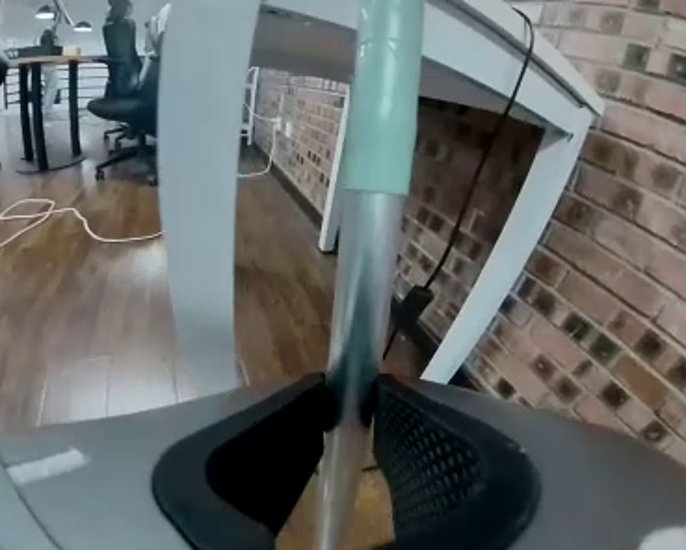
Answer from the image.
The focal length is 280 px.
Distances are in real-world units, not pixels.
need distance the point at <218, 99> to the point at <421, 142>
71.2 centimeters.
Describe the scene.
A gripper's view shows an indoor room with a wooden floor and a brick wall on the right. A pole runs down the middle, in front of a white-framed desk with a black cable hanging from it. Office chairs and a round table are in the background on the left.
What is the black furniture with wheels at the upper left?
An office chair
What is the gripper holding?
A metal pole with a green upper part
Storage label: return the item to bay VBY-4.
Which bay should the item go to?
VBY-4
